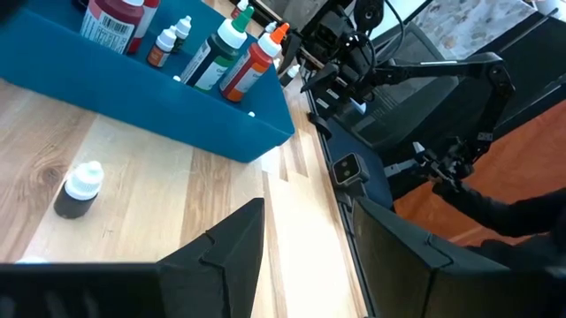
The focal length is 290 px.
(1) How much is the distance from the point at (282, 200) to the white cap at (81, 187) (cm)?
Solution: It comes to 22.3 cm.
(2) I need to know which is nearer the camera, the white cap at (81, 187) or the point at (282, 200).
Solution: I'd say the white cap at (81, 187).
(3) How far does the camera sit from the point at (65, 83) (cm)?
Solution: 21.4 cm.
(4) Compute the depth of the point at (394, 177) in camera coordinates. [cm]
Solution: About 190.3 cm.
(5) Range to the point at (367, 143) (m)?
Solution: Somewhere near 2.137 m.
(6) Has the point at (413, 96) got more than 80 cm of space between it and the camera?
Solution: Yes
